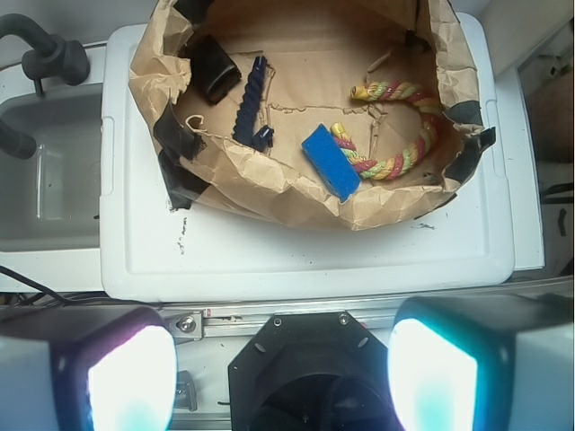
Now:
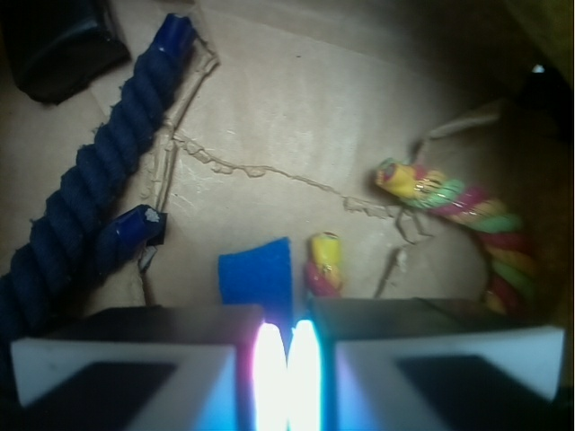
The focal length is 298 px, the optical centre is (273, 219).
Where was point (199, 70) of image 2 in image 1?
[269, 76]
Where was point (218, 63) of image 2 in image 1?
[275, 71]
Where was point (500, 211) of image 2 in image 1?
[409, 85]
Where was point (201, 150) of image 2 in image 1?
[278, 105]
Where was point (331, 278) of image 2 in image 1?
[345, 139]
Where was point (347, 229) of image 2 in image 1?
[347, 121]
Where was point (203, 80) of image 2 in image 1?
[271, 79]
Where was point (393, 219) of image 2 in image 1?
[366, 111]
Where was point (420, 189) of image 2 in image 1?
[369, 91]
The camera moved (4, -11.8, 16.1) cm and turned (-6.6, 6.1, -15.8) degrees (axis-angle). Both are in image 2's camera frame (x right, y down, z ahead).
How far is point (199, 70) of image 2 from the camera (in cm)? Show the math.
Match in image 1: (269, 76)
Lens distortion: small
With the camera's turn undone = (269, 76) rotated by (6.6, -6.1, 15.8) degrees = (283, 32)
Parallax in x = 283 − 199 = 84 px
Pixels from centre = 283 − 273 = 10 px
Depth = (focal length × move right − pixels from centre × move ahead) / parallax = (298 × 4 − 10 × 16.1) / 84 = (1192 − 161) / 84 = 1031 / 84 = 12.3 cm
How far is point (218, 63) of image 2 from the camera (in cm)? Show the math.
Match in image 1: (275, 71)
Lens distortion: small
With the camera's turn undone = (275, 71) rotated by (6.6, -6.1, 15.8) degrees = (290, 28)
Parallax in x = 290 − 218 = 72 px
Pixels from centre = 290 − 273 = 17 px
Depth = (focal length × move right − pixels from centre × move ahead) / parallax = (298 × 4 − 17 × 16.1) / 72 = (1192 − 273.7) / 72 = 918.3 / 72 = 12.8 cm
